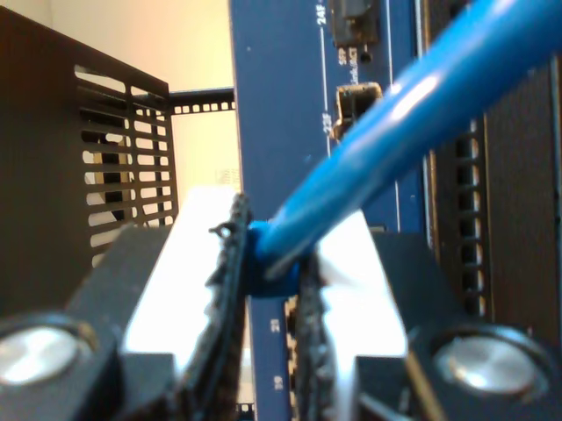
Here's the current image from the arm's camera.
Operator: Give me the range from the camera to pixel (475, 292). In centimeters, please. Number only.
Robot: 12.9
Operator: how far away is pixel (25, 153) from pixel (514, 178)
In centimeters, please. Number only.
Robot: 29.4
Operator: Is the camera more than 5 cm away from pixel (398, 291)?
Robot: Yes
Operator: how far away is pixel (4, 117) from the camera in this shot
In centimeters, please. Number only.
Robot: 31.1
